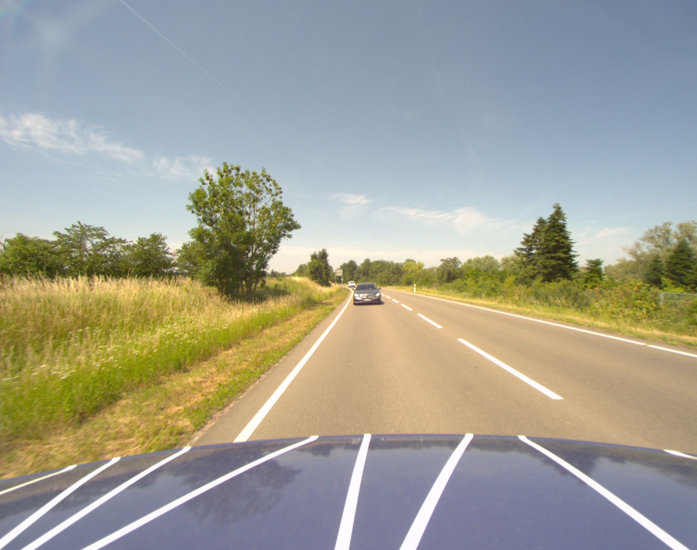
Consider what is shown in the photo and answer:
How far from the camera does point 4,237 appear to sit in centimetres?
2971

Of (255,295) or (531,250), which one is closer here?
(255,295)

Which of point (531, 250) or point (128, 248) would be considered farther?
point (531, 250)

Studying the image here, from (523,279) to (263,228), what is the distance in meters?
61.0

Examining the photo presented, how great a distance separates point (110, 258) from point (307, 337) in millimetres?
32525

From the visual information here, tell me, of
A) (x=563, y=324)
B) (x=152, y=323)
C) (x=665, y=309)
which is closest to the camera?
(x=152, y=323)

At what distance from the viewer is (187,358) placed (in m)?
6.46

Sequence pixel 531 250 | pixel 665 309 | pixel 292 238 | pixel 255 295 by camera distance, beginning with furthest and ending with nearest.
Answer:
1. pixel 531 250
2. pixel 292 238
3. pixel 255 295
4. pixel 665 309

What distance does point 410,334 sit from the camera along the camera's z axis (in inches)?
359

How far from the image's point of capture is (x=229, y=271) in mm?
15104

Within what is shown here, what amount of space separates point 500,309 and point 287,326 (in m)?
10.5

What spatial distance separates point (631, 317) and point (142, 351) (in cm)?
1620

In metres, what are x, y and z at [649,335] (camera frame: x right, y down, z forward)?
(8.10, 1.62, 7.50)

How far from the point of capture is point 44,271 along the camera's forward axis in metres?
32.0

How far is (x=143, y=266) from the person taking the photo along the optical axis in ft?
110

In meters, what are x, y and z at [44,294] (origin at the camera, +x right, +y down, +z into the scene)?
(-7.25, 0.49, 7.71)

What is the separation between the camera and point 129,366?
17.2ft

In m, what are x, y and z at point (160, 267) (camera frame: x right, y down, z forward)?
(-20.01, -0.75, 33.68)

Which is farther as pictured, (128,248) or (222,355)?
(128,248)

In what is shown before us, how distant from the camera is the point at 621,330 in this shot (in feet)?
26.2

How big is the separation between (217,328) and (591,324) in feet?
39.8

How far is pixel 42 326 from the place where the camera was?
6642 mm

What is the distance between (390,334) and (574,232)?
39.6m
